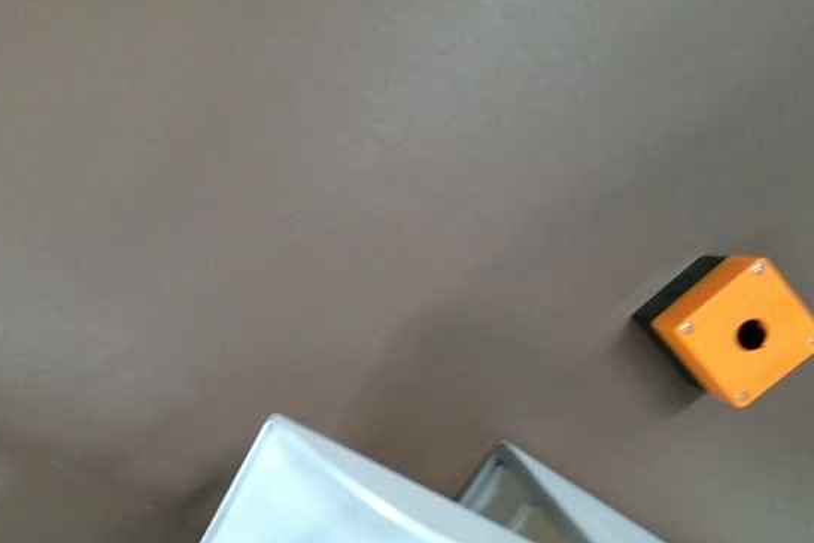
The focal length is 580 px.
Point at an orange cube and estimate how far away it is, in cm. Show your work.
Position in the image: (729, 325)
Edges: (686, 270), (778, 380)
Size in pixels = sqrt((778 - 686)^2 + (380 - 270)^2) = 143 px
Actual size ≈ 9.8 cm
Depth = focal length * actual size / size in pixels = 580 * 9.8 / 143 = 39.7 cm
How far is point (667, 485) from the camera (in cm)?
47.1
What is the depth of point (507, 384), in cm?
45.6
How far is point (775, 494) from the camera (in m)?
0.471
